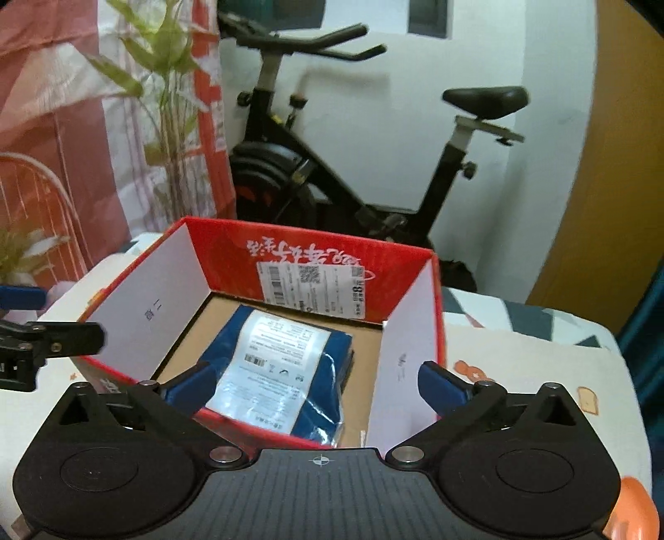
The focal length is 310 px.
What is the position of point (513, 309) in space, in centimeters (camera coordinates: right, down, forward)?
(32.1, 3.0, 43.4)

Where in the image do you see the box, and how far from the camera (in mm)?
(315, 245), 336 mm

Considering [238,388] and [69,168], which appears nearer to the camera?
[238,388]

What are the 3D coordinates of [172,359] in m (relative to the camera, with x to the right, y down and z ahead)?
(-0.174, 0.083, 0.339)

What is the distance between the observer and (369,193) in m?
1.15

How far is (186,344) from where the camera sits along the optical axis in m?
0.36

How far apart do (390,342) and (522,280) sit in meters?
0.61

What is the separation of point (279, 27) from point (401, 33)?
1.640 feet

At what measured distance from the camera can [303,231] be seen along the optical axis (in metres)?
0.33

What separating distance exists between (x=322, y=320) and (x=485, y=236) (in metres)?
1.01

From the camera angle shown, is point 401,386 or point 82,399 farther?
point 401,386

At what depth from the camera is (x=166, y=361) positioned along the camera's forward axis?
336 millimetres

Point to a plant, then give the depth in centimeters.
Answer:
[165,83], 50.9 centimeters

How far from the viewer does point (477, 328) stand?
397 millimetres

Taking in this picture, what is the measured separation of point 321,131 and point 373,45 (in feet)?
1.30

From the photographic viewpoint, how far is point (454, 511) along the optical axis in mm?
39

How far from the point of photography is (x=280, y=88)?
99.5 cm

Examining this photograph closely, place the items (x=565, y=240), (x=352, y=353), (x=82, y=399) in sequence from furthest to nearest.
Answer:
(x=565, y=240) → (x=352, y=353) → (x=82, y=399)

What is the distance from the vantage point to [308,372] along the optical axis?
0.964 ft
